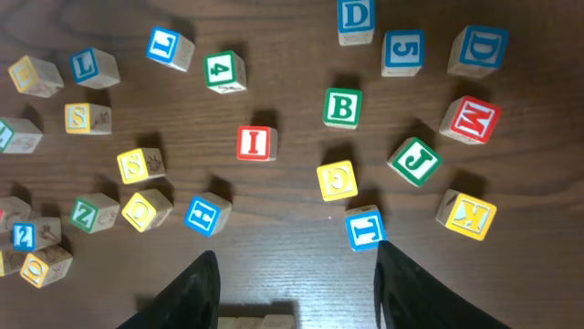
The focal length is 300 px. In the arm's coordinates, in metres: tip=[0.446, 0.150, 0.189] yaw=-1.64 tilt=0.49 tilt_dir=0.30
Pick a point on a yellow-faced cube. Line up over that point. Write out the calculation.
Yellow-faced cube: at (338, 182)
Going straight down, the gripper lands at: (328, 205)
Offset right in the picture ≈ 0.010 m
Offset up in the picture ≈ 0.023 m
Picture right, in the arm's axes = (cos(yaw), sin(yaw)) = (cos(-1.64), sin(-1.64)) = (-0.069, -0.998)
Picture up, in the arm's axes = (-sin(yaw), cos(yaw)) = (0.998, -0.069)
Move = offset right * picture right + offset up * picture up = 0.010 * (-0.069, -0.998) + 0.023 * (0.998, -0.069) = (0.022, -0.012) m
Goal = tip + move = (0.446, 0.150) + (0.022, -0.012) = (0.468, 0.138) m
Distance to move = sqrt(0.022^2 + (-0.012)^2) = 0.025 m
Lined up before the move (within 0.02 m)? 0.025 >= 0.02, so no
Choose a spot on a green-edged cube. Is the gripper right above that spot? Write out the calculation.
Green-edged cube: at (414, 160)
Going straight down, the gripper lands at: (328, 205)
Offset right in the picture ≈ 0.072 m
Offset up in the picture ≈ 0.042 m
Picture right, in the arm's axes = (cos(yaw), sin(yaw)) = (cos(-1.64), sin(-1.64)) = (-0.069, -0.998)
Picture up, in the arm's axes = (-sin(yaw), cos(yaw)) = (0.998, -0.069)
Move = offset right * picture right + offset up * picture up = 0.072 * (-0.069, -0.998) + 0.042 * (0.998, -0.069) = (0.037, -0.075) m
Goal = tip + move = (0.446, 0.150) + (0.037, -0.075) = (0.483, 0.075) m
Distance to move = sqrt(0.037^2 + (-0.075)^2) = 0.084 m
Lined up (within 0.02 m)? 0.084 >= 0.02, so no
